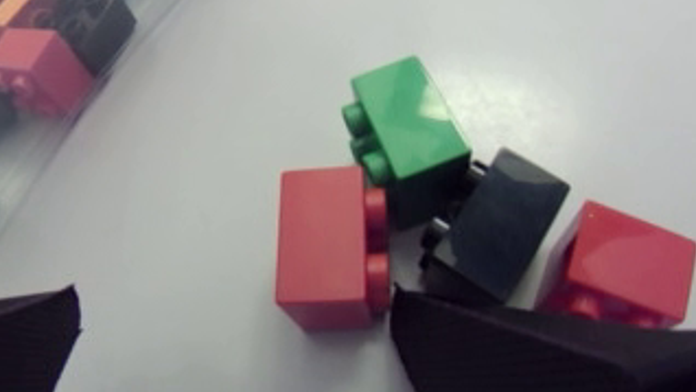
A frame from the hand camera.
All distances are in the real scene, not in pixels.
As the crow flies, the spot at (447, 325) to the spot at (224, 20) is 15.0 centimetres.
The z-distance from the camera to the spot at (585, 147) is 14.2 centimetres.
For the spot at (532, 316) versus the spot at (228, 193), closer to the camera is the spot at (532, 316).
